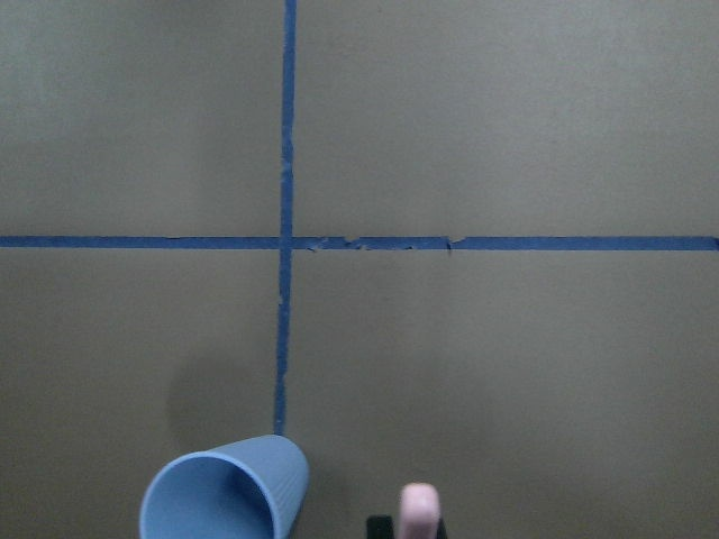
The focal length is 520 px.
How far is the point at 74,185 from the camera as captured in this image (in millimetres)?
445

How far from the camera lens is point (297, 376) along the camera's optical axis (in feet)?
1.300

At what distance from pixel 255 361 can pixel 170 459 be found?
0.104m

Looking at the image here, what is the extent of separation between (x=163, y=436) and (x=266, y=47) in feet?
1.060

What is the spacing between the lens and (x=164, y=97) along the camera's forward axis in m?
0.437

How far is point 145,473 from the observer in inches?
16.13

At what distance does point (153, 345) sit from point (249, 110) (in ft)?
0.674

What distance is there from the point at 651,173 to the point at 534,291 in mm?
116

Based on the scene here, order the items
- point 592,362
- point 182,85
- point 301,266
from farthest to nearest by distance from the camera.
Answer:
1. point 182,85
2. point 301,266
3. point 592,362

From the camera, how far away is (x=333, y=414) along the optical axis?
0.389 meters

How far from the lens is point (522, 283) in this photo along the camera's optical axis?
374mm

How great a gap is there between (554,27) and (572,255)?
171mm

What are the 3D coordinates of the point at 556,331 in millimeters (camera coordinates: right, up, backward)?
(138, -45, -367)

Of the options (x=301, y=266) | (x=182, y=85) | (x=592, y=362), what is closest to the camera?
(x=592, y=362)

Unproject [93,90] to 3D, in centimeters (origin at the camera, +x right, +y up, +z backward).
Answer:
(-23.2, 15.4, -45.0)

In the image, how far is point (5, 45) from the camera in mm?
470

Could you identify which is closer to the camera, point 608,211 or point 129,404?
point 608,211

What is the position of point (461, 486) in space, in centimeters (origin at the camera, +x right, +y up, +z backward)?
(7.1, -15.6, -36.9)

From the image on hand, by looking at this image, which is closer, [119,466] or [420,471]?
[420,471]

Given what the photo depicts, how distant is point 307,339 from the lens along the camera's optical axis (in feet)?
1.304

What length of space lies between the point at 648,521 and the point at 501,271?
19.3cm

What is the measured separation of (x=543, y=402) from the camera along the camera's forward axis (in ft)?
1.196

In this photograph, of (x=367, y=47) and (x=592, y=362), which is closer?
(x=592, y=362)
